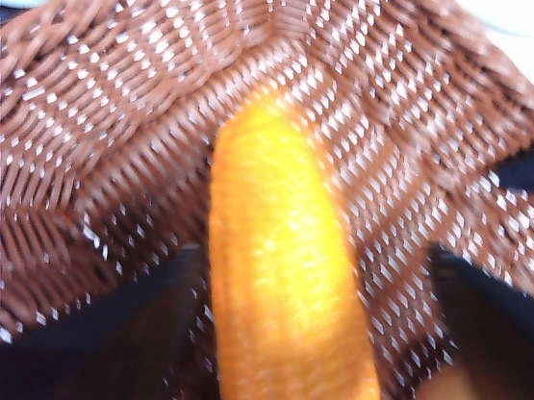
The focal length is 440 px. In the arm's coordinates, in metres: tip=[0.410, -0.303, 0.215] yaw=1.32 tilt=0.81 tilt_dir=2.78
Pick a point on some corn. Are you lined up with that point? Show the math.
Corn: pixel (285, 264)
Spot straight below the gripper: (314, 258)
Offset right in the image ≈ -0.009 m
Offset up in the image ≈ -0.002 m
Image right, in the arm's axes = (cos(yaw), sin(yaw)) = (cos(1.32), sin(1.32)) = (0.248, 0.969)
Image up, in the arm's axes = (-sin(yaw), cos(yaw)) = (-0.969, 0.248)
Move = offset right * image right + offset up * image up = -0.009 * (0.248, 0.969) + (-0.002) * (-0.969, 0.248) = (0.000, -0.009) m
Target = tip + move = (0.410, -0.303) + (0.000, -0.009) = (0.410, -0.312) m
Length of the move = sqrt(0.000^2 + (-0.009)^2) = 0.009 m
Lined up (within 0.02 m)? 0.009 < 0.02, so yes
